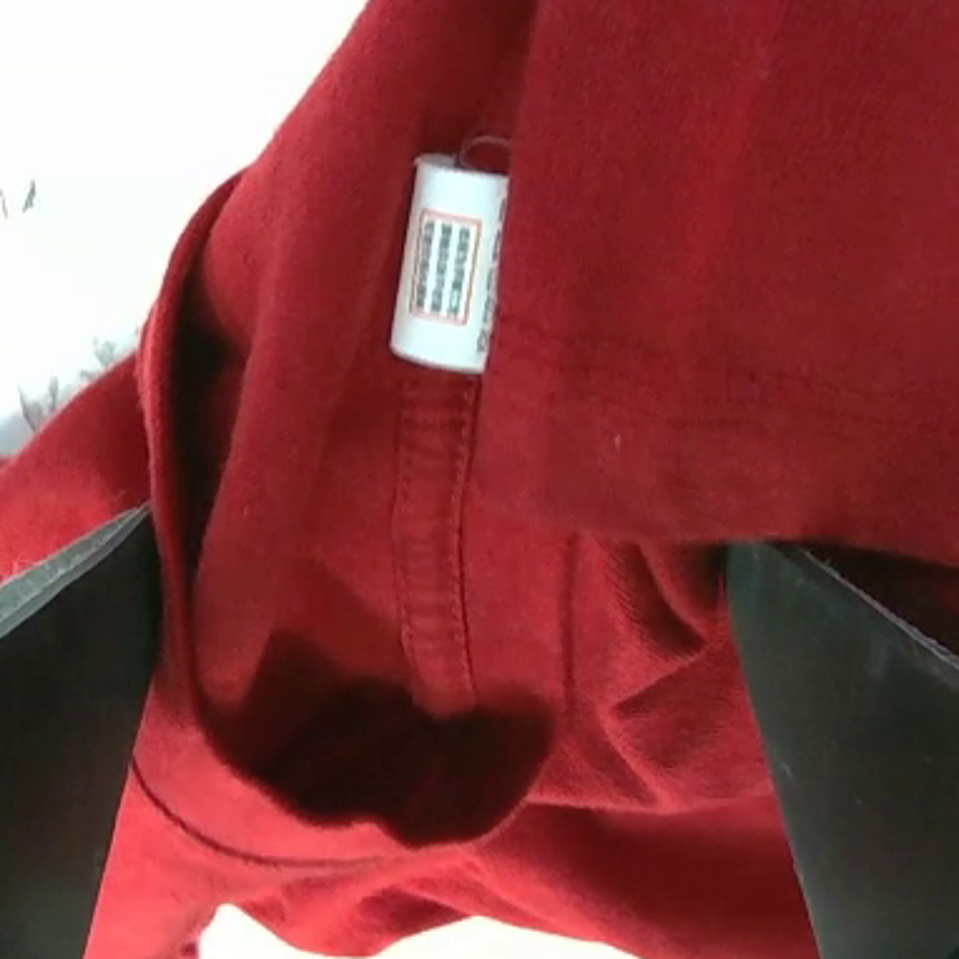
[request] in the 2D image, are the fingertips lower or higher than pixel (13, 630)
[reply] higher
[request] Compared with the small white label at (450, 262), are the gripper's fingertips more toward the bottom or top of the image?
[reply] bottom
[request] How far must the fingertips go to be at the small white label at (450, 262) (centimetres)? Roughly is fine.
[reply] 5
